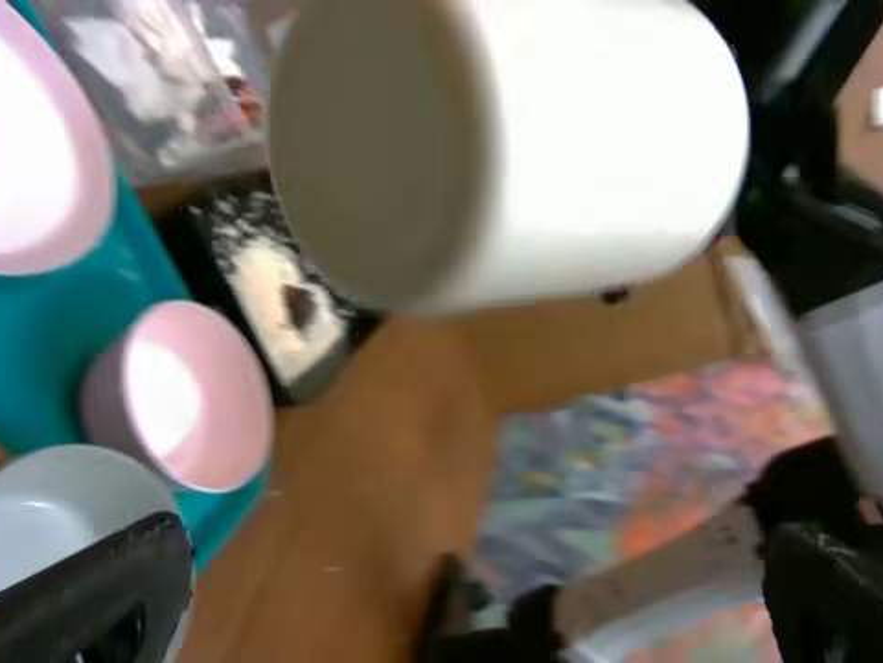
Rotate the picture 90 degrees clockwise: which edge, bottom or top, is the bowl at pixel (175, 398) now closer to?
top
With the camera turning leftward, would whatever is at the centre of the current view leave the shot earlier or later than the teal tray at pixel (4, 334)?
earlier
